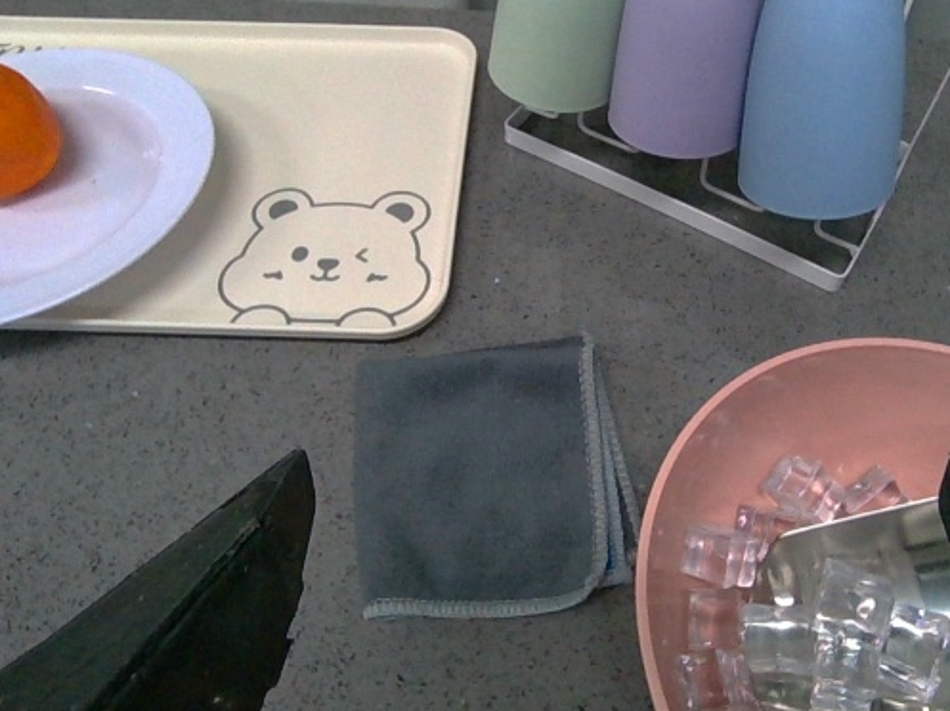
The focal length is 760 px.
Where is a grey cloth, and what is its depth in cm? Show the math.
Position in the image: (497, 509)
Opposite edges: (355, 497), (624, 468)
Apparent size = √((624 − 355)² + (497 − 468)²) = 271 px
True size ≈ 12.2 cm
Distance = focal length × true size ÷ apparent size = 760 × 12.2 ÷ 271 = 34.2 cm
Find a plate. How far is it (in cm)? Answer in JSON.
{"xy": [25, 253], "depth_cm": 42.6}
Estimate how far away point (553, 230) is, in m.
0.449
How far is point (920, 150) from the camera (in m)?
0.504
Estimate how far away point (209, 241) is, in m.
0.435
